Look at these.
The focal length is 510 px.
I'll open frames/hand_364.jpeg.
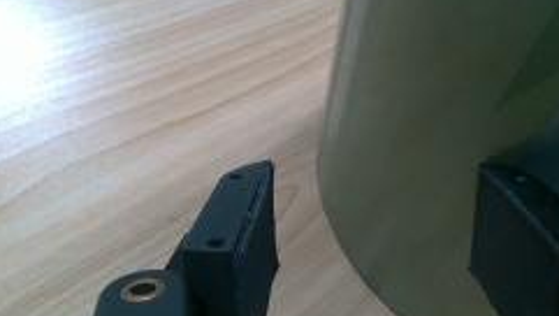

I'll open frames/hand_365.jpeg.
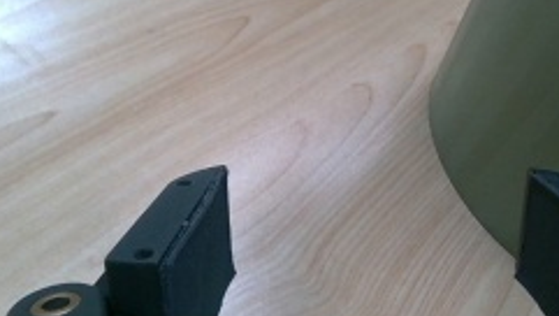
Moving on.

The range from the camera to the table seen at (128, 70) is 0.21 meters.
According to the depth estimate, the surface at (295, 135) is 0.21 meters from the camera.
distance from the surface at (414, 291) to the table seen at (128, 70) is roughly 0.14 meters
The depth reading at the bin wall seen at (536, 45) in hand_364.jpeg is 0.09 meters.
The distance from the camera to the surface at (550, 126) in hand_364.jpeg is 0.08 meters.
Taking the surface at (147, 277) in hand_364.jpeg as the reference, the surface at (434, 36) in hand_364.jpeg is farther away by 0.03 meters.
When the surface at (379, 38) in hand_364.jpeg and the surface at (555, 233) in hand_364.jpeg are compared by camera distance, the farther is the surface at (379, 38) in hand_364.jpeg.
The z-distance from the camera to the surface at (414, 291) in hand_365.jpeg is 0.18 meters.
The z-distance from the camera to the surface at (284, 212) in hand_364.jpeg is 0.18 meters.
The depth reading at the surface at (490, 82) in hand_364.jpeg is 0.10 meters.
